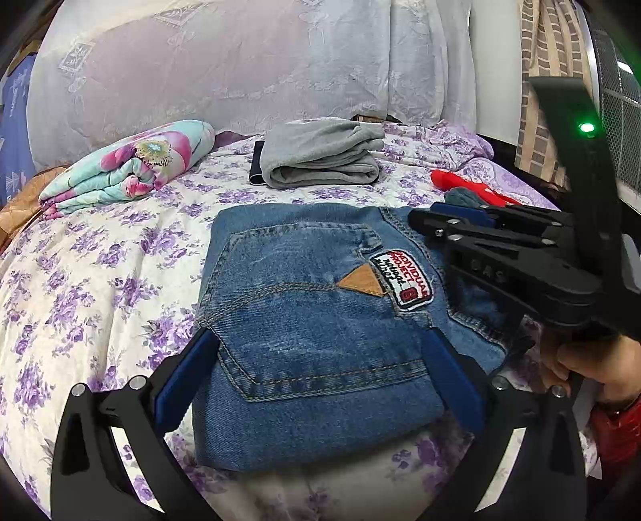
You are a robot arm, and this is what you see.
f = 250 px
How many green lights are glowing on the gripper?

There is one green light glowing.

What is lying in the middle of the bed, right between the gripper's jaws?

It is a folded pair of blue jeans.

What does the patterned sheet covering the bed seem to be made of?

Woven fabric, probably cotton

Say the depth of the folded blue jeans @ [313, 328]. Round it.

That's 10 centimetres.

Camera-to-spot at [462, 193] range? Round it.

Roughly 38 centimetres.

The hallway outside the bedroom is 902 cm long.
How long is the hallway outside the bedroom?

The hallway outside the bedroom is 902 cm long.

